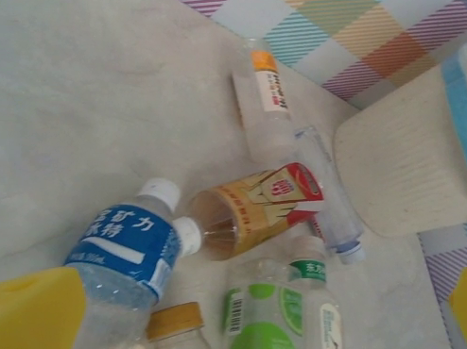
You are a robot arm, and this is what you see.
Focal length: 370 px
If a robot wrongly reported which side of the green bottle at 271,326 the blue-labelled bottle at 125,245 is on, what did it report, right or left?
right
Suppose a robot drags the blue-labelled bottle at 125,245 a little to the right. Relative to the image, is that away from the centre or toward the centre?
toward the centre
